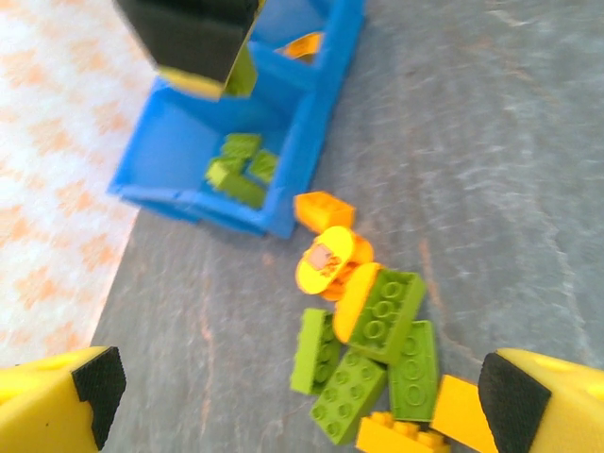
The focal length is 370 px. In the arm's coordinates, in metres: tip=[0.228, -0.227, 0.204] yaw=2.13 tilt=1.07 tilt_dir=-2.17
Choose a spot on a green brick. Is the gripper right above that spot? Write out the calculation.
Green brick: at (413, 377)
Going straight down, the gripper lands at: (489, 395)
Error right in the picture ≈ -0.043 m
Error up in the picture ≈ 0.013 m
Picture right, in the arm's axes = (cos(yaw), sin(yaw)) = (cos(2.13), sin(2.13)) = (-0.531, 0.848)
Picture up, in the arm's axes = (-sin(yaw), cos(yaw)) = (-0.848, -0.531)
Move = error right × picture right + error up × picture up = -0.043 × (-0.531, 0.848) + 0.013 × (-0.848, -0.531) = (0.012, -0.043) m
Target = tip + move = (0.228, -0.227) + (0.012, -0.043) = (0.240, -0.270) m
Length of the move = √(0.012² + (-0.043)²) = 0.045 m
Lined up (within 0.02 m)? 0.045 ≥ 0.02, so no
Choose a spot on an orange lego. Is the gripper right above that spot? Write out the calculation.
Orange lego: at (382, 434)
Going straight down, the gripper lands at: (489, 395)
Error right in the picture ≈ -0.060 m
Error up in the picture ≈ -0.021 m
Picture right, in the arm's axes = (cos(yaw), sin(yaw)) = (cos(2.13), sin(2.13)) = (-0.531, 0.848)
Picture up, in the arm's axes = (-sin(yaw), cos(yaw)) = (-0.848, -0.531)
Move = error right × picture right + error up × picture up = -0.060 × (-0.531, 0.848) + (-0.021) × (-0.848, -0.531) = (0.050, -0.040) m
Target = tip + move = (0.228, -0.227) + (0.050, -0.040) = (0.278, -0.267) m
Length of the move = √(0.050² + (-0.040)²) = 0.064 m
Lined up (within 0.02 m)? 0.064 ≥ 0.02, so no
